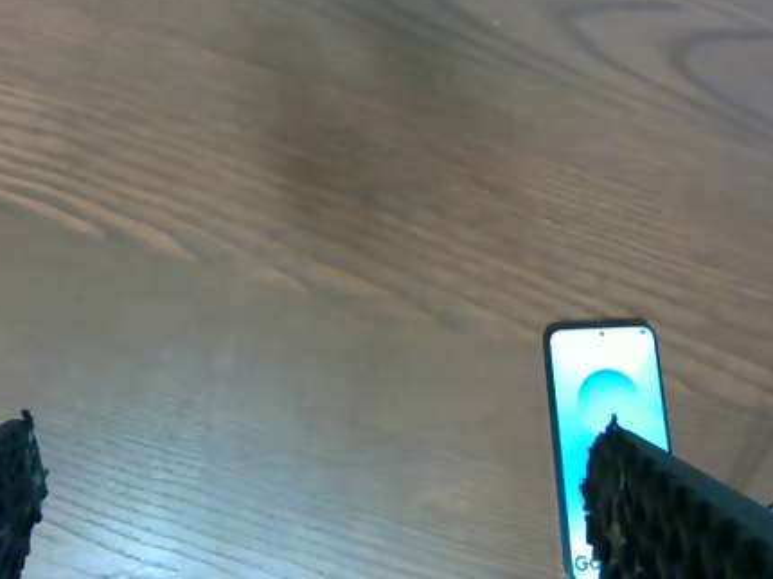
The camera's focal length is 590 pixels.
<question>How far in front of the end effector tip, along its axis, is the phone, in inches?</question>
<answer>9.6</answer>
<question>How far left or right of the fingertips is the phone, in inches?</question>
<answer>7.2 to the right</answer>
